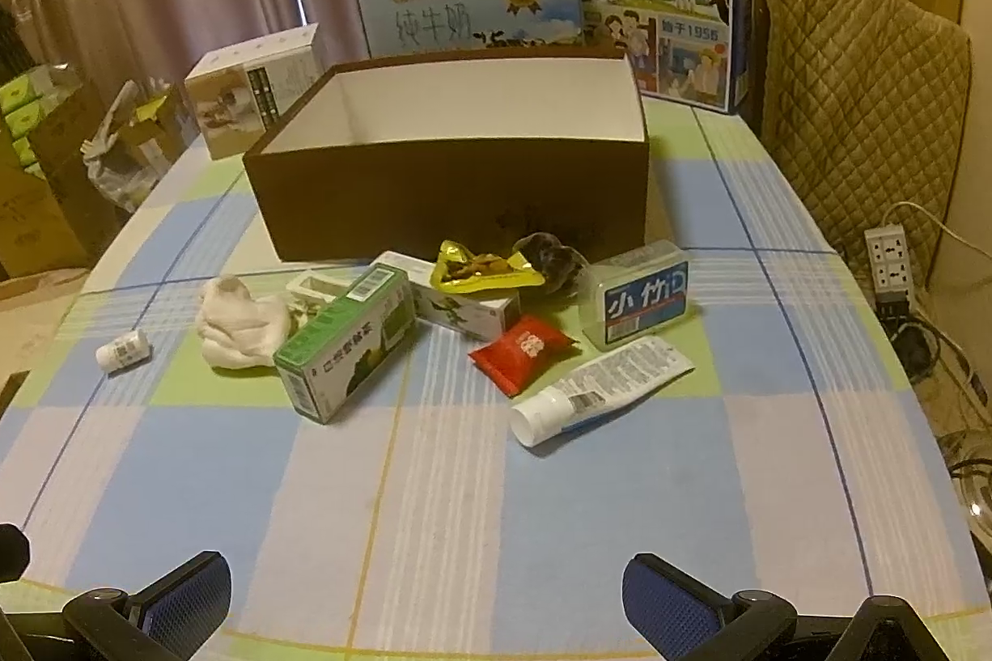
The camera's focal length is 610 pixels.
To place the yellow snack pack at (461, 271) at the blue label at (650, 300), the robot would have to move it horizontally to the right in the image.
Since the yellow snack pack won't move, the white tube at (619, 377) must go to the left in the image to meet it.
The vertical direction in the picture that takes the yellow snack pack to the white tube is down.
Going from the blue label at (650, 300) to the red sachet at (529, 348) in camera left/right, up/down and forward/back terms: 4 inches left, 1 inch down and 0 inches forward.
